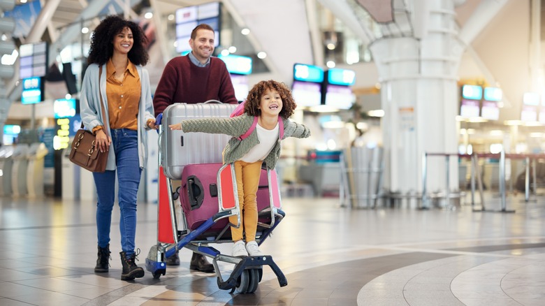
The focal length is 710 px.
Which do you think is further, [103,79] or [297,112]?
[297,112]

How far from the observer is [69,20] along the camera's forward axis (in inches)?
1496

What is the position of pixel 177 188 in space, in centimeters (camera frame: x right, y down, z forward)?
(-64, 24, 482)

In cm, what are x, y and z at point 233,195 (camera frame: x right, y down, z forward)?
(-23, 25, 413)

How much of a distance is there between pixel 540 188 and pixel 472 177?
5.73 m

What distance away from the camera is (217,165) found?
4.39 m

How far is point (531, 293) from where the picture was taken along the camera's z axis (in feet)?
13.0

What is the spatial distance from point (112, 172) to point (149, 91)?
2.01 ft

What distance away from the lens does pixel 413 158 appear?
43.2 feet

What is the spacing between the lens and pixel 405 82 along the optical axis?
1309 cm

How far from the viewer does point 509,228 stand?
28.8ft

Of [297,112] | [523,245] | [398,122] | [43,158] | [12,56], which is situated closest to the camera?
[523,245]

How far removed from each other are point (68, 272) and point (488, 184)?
18.1 m

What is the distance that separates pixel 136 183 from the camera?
15.7ft

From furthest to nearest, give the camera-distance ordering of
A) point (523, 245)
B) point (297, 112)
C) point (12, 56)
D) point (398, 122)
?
point (297, 112), point (12, 56), point (398, 122), point (523, 245)

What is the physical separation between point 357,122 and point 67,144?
10942 mm

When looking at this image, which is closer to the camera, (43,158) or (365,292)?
(365,292)

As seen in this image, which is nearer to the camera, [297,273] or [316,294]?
[316,294]

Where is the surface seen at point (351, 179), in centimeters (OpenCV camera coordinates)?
(154, 52, 1383)

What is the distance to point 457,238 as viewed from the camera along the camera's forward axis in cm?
742

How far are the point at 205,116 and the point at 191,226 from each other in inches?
29.0

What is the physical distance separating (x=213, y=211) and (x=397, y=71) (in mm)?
9534

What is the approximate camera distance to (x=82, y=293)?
4.03 meters
